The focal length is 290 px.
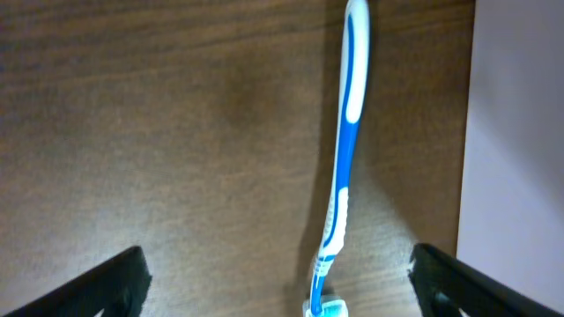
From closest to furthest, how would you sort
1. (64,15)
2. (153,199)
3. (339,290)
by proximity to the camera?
(64,15) → (153,199) → (339,290)

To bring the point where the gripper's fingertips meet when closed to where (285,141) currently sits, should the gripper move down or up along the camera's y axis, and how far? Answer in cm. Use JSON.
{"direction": "up", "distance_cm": 4.2}

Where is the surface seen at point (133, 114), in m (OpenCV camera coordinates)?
(-0.066, -0.020, 0.125)

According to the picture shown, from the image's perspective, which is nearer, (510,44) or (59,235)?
(510,44)

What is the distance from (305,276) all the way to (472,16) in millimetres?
151

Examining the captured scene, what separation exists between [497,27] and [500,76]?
0.020m

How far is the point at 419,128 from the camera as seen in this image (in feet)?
0.452

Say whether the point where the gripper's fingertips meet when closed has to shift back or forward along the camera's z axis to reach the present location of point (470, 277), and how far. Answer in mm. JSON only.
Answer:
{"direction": "back", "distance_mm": 27}

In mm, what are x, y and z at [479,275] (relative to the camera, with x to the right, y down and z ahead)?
(49, 29, 70)

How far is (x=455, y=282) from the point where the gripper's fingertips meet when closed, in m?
0.050

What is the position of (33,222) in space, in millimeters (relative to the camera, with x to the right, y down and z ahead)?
(-122, 31, 138)

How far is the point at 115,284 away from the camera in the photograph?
76 millimetres

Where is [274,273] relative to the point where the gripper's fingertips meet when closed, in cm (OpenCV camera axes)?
(-0.4, 3.0, 6.5)

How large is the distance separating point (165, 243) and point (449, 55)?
164 millimetres

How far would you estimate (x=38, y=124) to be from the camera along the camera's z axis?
12.3 cm

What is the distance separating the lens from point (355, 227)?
0.154 m

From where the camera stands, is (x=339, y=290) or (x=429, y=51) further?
(x=339, y=290)

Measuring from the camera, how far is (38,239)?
14.1cm

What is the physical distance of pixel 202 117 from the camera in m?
0.128

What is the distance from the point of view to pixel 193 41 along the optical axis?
117mm

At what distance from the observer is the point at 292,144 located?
13.5 centimetres

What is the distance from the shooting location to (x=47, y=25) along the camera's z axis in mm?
111

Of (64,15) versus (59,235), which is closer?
(64,15)

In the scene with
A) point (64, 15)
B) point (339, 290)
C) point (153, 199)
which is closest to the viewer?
point (64, 15)

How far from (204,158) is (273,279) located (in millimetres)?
80

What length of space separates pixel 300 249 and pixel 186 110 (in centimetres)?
9.3

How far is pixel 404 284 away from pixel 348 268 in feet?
0.126
